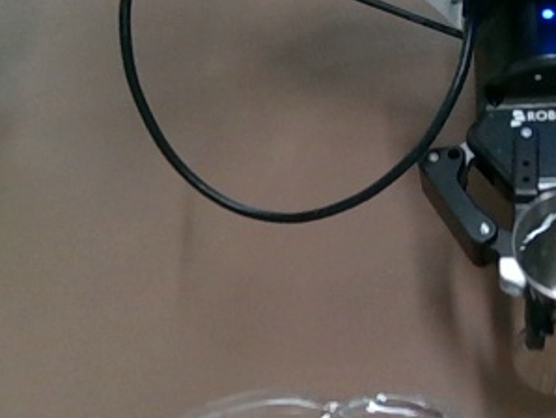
In the real scene, the surface at (275, 228) and the surface at (370, 226) are separated by 3in, point to point.
The real-world distance between the surface at (213, 303) and the surface at (40, 71) is approximately 12in.
The surface at (222, 120) and the surface at (202, 230) are 4in apart.
The depth of the surface at (213, 303) is 19in.
Between the surface at (140, 34) and the surface at (370, 226), the greater distance from the camera belongs to the surface at (140, 34).
Comparing how far the surface at (202, 230) and the surface at (40, 71) are from the camera, the farther is the surface at (40, 71).
